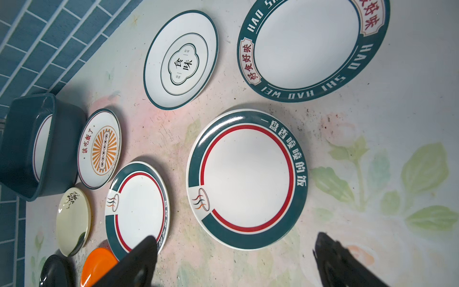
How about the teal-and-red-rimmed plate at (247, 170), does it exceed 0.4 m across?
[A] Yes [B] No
[B]
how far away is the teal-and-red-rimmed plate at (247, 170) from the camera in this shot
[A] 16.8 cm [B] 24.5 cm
[B]
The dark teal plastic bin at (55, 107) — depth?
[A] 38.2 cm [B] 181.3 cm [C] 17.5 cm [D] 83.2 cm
[A]
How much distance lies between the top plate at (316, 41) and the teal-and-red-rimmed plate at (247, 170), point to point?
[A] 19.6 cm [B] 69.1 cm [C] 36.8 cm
[A]
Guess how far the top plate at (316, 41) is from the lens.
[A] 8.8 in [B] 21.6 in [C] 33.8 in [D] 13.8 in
[A]
